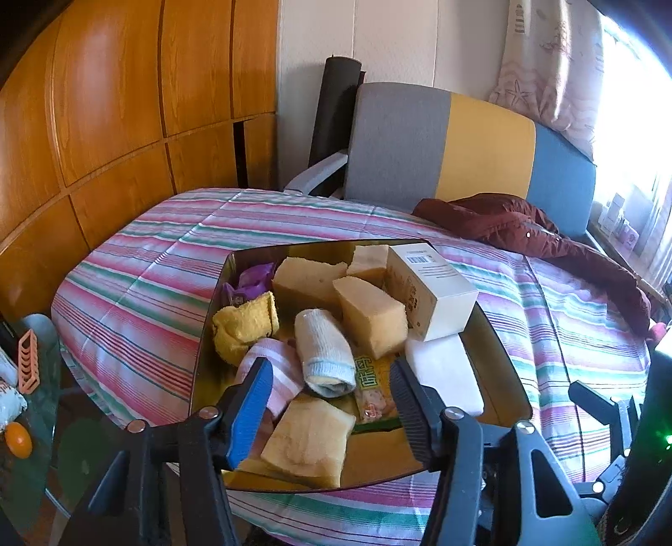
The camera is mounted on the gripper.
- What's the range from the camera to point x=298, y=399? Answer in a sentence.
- The photo places point x=298, y=399 at a depth of 19.7 cm.
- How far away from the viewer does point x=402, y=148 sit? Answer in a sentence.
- The camera sees point x=402, y=148 at a depth of 85.7 cm.
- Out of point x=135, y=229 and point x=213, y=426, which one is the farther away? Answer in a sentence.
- When point x=135, y=229 and point x=213, y=426 are compared by camera distance, the farther is point x=135, y=229.
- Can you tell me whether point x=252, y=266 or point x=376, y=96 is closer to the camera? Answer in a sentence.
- Of point x=252, y=266 and point x=376, y=96, the shallower in depth is point x=252, y=266.
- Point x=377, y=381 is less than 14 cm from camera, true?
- No.
